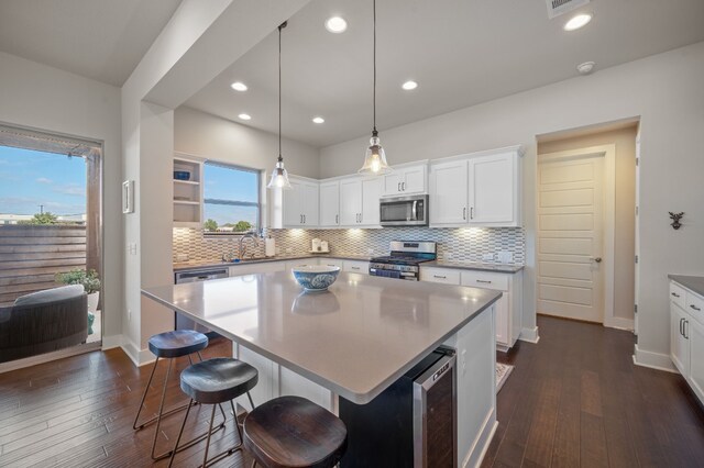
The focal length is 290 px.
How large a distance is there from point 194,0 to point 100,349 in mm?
3634

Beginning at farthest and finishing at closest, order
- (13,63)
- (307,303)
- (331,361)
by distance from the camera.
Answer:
(13,63) → (307,303) → (331,361)

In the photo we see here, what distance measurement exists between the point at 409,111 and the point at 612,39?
2128mm

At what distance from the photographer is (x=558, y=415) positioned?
211 centimetres

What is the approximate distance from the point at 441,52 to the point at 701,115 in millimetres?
2400

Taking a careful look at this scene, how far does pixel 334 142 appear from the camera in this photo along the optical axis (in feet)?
18.1

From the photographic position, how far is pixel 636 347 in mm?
2938

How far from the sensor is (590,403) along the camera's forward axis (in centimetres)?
225

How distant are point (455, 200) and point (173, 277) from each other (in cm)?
346

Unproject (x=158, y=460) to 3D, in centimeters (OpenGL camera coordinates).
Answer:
(-112, -132, -171)

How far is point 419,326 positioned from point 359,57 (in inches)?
105

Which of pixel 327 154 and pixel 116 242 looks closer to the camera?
pixel 116 242

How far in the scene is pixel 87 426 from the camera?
2006 mm

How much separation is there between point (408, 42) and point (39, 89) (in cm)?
365

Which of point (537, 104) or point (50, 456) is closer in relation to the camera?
point (50, 456)

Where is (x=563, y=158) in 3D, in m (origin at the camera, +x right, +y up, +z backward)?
(3.17, 1.13, -4.40)

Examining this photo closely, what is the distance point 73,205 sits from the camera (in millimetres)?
3260

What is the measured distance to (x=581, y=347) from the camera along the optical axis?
3.33 metres

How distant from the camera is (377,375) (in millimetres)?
791

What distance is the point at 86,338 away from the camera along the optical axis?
323 centimetres

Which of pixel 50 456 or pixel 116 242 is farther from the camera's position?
pixel 116 242

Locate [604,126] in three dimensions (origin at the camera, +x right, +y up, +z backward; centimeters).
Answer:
(278, 118, -323)

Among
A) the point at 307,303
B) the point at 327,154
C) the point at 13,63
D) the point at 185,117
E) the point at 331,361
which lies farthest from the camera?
the point at 327,154
